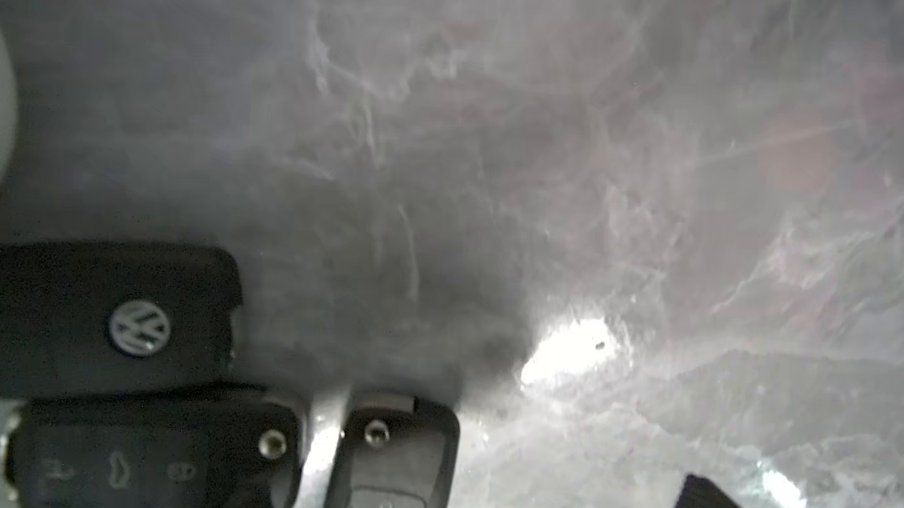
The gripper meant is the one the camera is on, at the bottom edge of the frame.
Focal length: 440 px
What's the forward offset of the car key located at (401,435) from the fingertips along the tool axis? ~23 mm
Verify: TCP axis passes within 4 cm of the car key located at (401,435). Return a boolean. true
